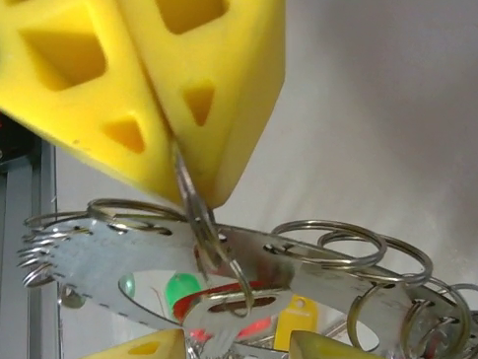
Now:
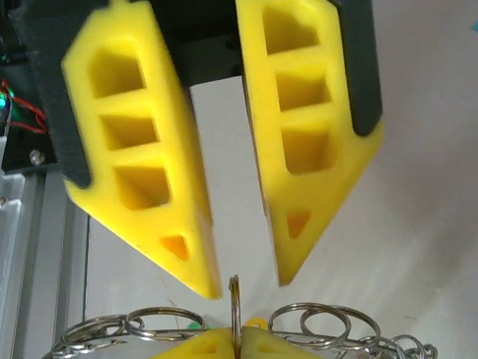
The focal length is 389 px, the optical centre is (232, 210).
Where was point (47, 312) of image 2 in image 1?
[19, 320]
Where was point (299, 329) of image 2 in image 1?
hidden
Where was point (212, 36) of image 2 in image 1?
moved
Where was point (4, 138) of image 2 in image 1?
out of view
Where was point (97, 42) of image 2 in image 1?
out of view
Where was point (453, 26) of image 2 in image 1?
out of view
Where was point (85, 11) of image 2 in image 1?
out of view
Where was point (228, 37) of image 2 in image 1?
out of view
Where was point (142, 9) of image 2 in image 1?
out of view
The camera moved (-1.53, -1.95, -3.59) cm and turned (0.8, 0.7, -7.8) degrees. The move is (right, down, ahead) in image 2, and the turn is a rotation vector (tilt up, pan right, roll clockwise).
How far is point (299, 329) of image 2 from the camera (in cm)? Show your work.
Same point in image 1: hidden, so can't triangulate
Depth ≈ 26.7 cm
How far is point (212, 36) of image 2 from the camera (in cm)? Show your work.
Same point in image 1: it moved, so can't triangulate
Depth ≈ 11.5 cm
